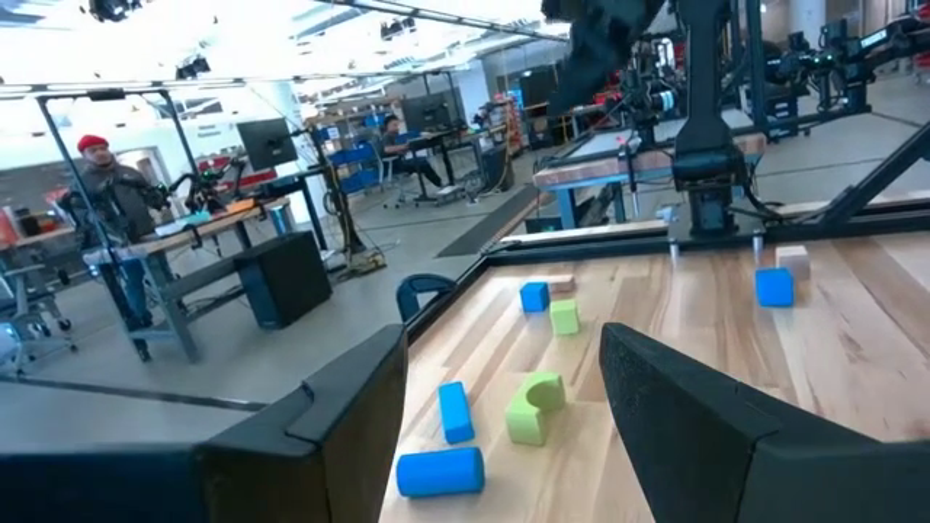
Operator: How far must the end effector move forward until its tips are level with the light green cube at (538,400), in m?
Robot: It's 0.251 meters.
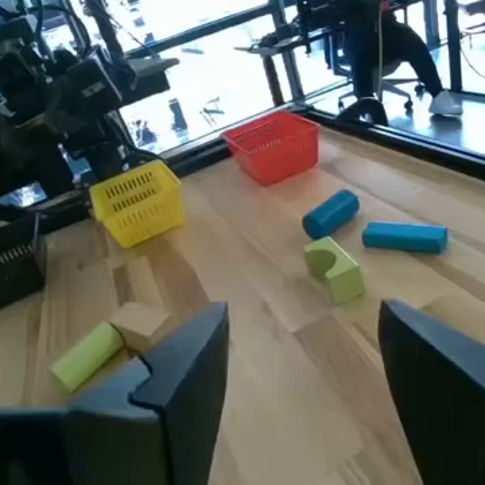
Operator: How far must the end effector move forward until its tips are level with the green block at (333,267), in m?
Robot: It's 0.245 meters.
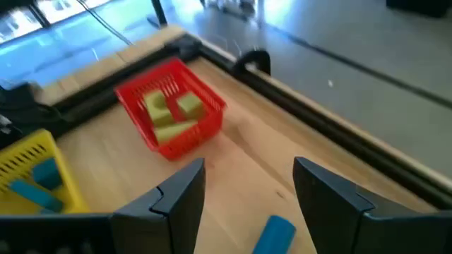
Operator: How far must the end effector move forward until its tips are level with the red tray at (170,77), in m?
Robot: It's 0.315 meters.
